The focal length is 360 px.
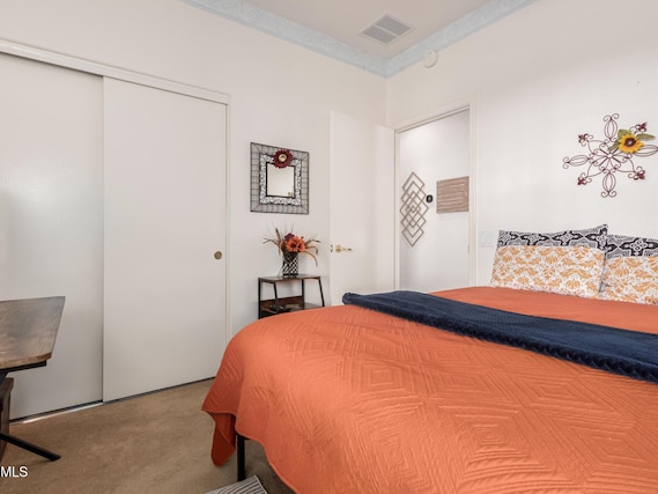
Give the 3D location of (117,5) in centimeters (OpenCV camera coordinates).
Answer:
(-135, -154, 222)

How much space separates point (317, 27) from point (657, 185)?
270cm

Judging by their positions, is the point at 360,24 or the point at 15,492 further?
the point at 360,24

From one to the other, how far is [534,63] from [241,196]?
2.35 metres

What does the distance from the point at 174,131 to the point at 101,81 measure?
500 millimetres

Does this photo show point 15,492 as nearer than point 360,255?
Yes

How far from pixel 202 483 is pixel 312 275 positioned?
1785 mm

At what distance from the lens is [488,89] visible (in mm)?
2883

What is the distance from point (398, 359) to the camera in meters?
0.97

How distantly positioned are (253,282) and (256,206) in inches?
24.1

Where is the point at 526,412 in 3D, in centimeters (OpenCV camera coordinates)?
(37, 31, 68)

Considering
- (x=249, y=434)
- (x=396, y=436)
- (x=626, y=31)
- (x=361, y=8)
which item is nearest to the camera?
(x=396, y=436)

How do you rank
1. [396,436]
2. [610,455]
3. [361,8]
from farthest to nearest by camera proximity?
[361,8] > [396,436] > [610,455]

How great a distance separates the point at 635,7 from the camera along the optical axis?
218cm

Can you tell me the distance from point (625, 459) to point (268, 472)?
1.39 metres

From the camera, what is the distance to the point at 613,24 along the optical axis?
7.40 ft

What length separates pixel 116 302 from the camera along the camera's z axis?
7.32 feet

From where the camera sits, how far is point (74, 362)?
214 cm

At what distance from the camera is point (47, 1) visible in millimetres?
2005

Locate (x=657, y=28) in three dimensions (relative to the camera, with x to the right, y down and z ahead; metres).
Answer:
(1.86, -1.24, 2.10)

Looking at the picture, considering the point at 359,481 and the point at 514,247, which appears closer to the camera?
the point at 359,481

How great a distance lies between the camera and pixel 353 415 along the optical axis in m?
0.74

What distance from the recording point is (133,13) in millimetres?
2276
